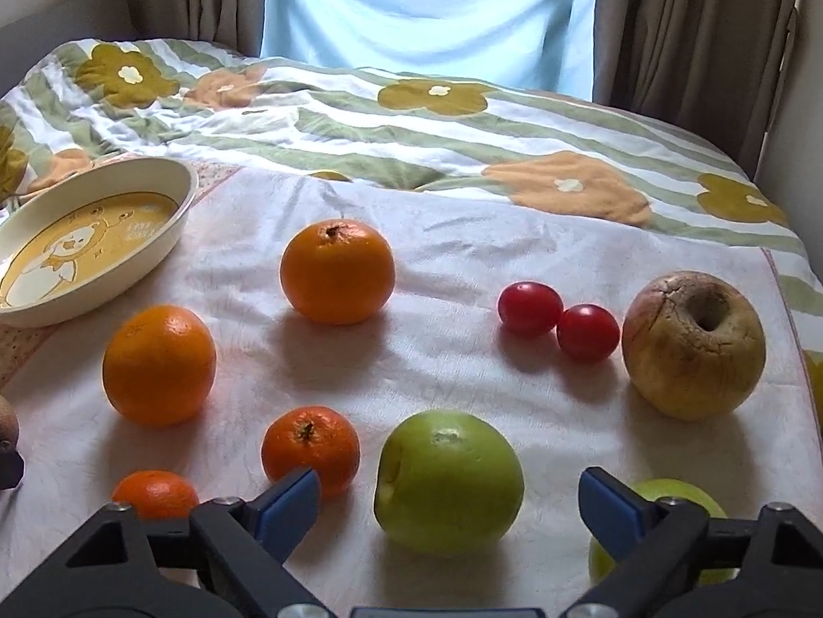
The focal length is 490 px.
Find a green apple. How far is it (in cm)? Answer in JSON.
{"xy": [448, 495], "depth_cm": 15.2}
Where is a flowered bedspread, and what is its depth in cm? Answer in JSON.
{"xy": [96, 101], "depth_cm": 87.4}
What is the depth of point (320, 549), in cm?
17.3
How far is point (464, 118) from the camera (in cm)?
93.5
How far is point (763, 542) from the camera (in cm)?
7.0
